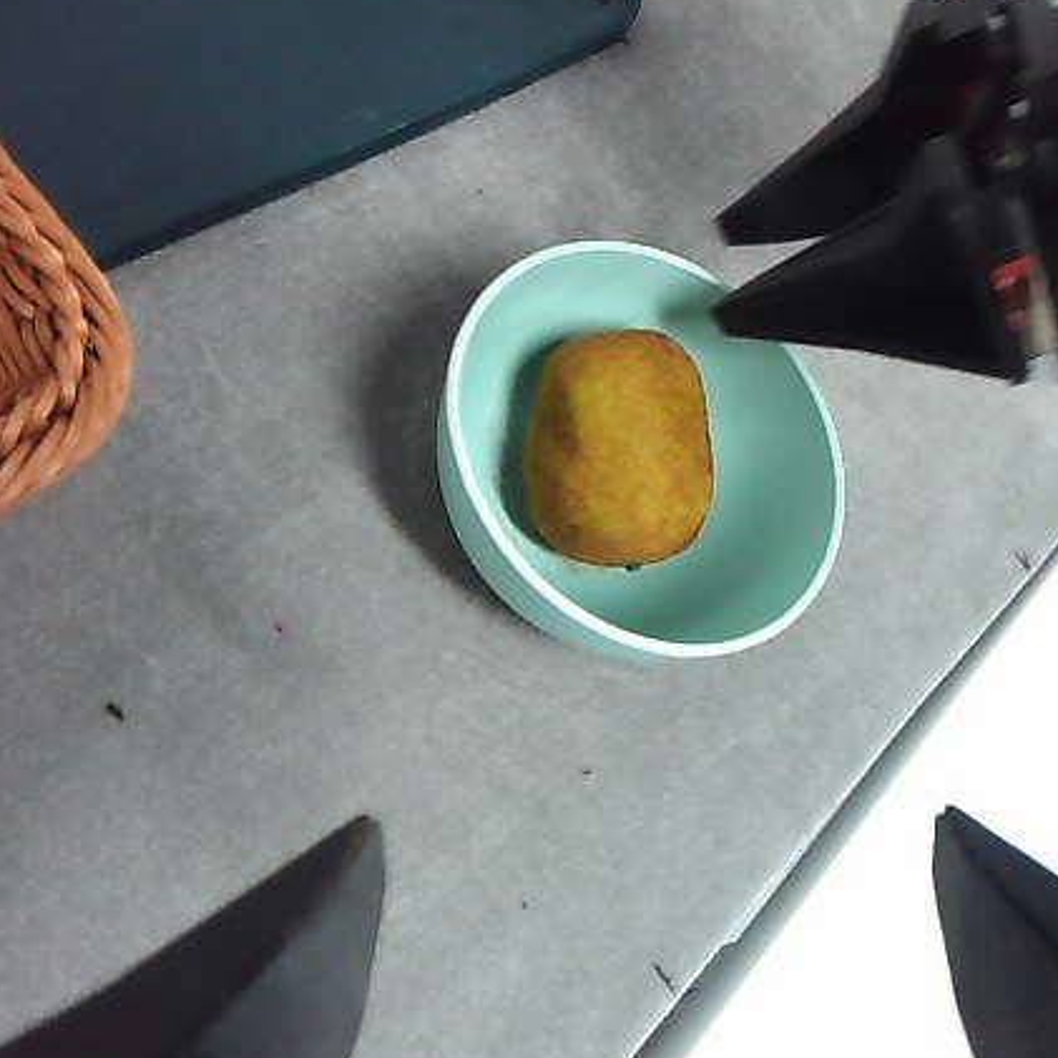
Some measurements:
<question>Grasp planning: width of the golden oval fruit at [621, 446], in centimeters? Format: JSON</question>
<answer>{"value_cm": 5.4}</answer>
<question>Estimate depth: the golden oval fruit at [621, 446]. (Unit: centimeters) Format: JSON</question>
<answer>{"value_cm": 31.6}</answer>
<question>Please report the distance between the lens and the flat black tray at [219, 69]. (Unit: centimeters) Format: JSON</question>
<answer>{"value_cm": 33.8}</answer>
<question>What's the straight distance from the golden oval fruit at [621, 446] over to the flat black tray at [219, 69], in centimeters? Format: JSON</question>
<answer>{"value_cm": 16.5}</answer>
